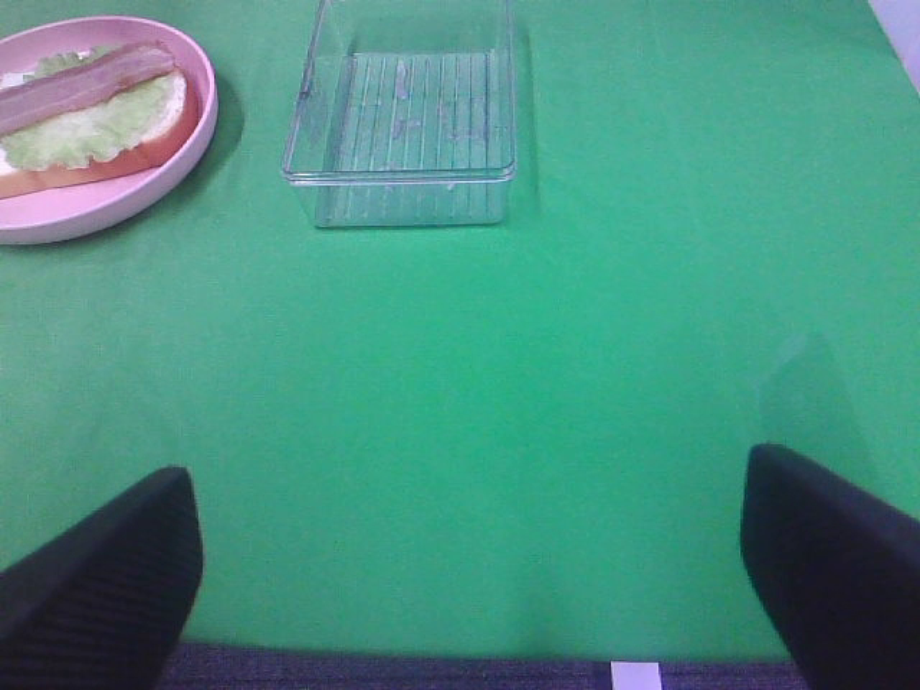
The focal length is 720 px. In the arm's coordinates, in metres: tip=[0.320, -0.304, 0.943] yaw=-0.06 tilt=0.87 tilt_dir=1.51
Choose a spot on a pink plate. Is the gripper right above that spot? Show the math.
Pink plate: pixel (81, 209)
Where the gripper would land: (446, 635)
Error right in the picture ≈ -0.226 m
Error up in the picture ≈ 0.248 m
Picture right, in the arm's axes = (cos(yaw), sin(yaw)) = (cos(-0.06), sin(-0.06)) = (0.998, -0.060)
Picture up, in the arm's axes = (-sin(yaw), cos(yaw)) = (0.060, 0.998)
Move = error right × picture right + error up × picture up = -0.226 × (0.998, -0.060) + 0.248 × (0.060, 0.998) = (-0.211, 0.261) m
Goal = tip + move = (0.320, -0.304) + (-0.211, 0.261) = (0.109, -0.043) m
Distance to move = √((-0.211)² + 0.261²) = 0.336 m
Lined up (within 0.02 m)? 0.336 ≥ 0.02, so no
